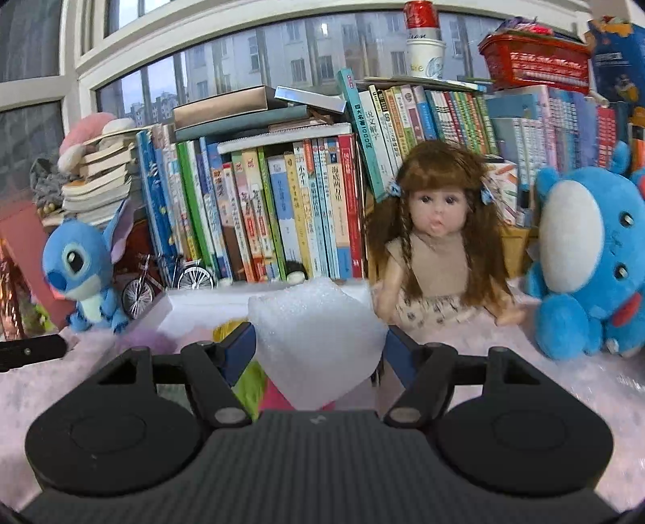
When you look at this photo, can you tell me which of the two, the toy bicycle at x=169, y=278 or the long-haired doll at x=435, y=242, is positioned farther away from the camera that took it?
toy bicycle
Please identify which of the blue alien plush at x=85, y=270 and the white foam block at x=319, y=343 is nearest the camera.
white foam block
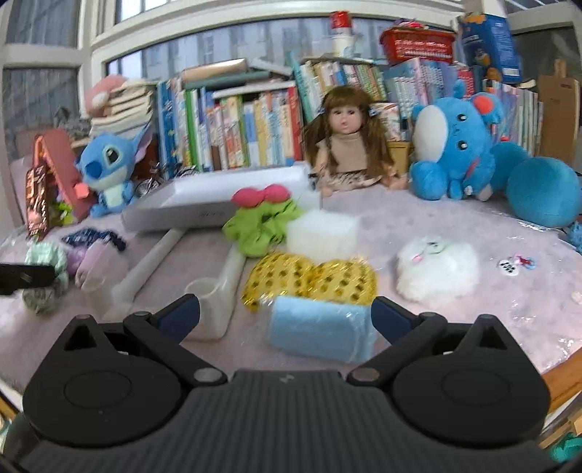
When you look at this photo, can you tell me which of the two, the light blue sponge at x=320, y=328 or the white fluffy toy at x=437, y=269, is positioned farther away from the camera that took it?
white fluffy toy
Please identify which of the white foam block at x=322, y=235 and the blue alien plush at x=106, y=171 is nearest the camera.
white foam block
